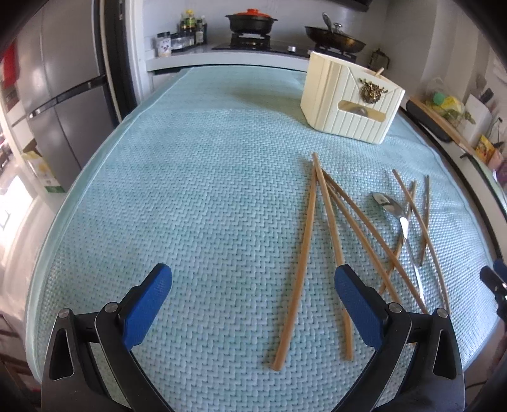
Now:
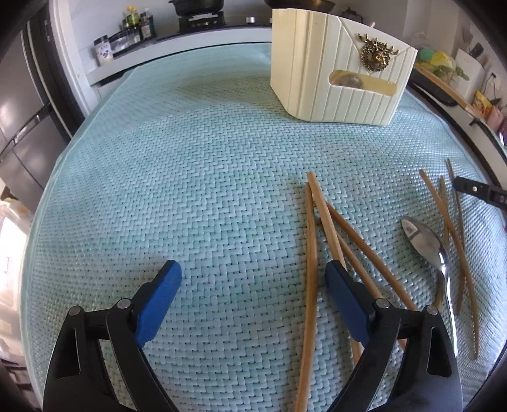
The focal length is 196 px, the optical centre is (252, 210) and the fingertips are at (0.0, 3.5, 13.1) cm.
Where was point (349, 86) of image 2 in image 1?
[351, 112]
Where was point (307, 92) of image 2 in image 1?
[323, 112]
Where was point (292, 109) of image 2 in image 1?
[311, 122]
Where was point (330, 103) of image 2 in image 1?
[337, 122]
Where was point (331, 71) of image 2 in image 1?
[340, 100]
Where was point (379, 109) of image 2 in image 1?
[372, 130]
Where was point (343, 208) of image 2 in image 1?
[334, 177]
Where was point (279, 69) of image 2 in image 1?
[308, 94]
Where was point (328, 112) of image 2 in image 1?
[335, 127]
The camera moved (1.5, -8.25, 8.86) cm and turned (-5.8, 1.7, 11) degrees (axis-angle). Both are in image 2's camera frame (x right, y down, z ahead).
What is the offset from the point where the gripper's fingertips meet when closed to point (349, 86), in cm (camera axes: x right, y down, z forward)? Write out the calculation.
Same point in image 1: (351, 112)
Lens distortion: significant, but it mostly cancels in the depth
Corrected for the turn = (351, 112) rotated by (5.8, -1.7, -11) degrees = (326, 70)
Disparity in x = 326 - 349 = -23 px
Pixels from centre = 326 - 252 = 74 px
Depth = (focal length · move right - pixels from centre · move ahead) / disparity = (196 · 1.5 - 74 · 8.86) / (-23) = (294 - 655.64) / (-23) = -361.64 / (-23) = 15.7 cm
Right of the camera ≈ 10.3 cm
Down from the camera ≈ -13.0 cm
From the fingertips = (right, down, depth) - fingertips = (10.3, -13.0, 15.7) - (0.0, 3.5, 13.1) = (10.3, -16.5, 2.6) cm
Between the fingers? no
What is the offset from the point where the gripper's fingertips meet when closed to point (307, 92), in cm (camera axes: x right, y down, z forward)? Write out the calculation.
Same point in image 1: (323, 112)
Lens distortion: too large to triangulate
Depth by eye ≈ 16.7 cm
Right of the camera ≈ 5.6 cm
Down from the camera ≈ -11.9 cm
From the fingertips = (right, down, depth) - fingertips = (5.6, -11.9, 16.7) - (0.0, 3.5, 13.1) = (5.6, -15.4, 3.6) cm
Between the fingers? no
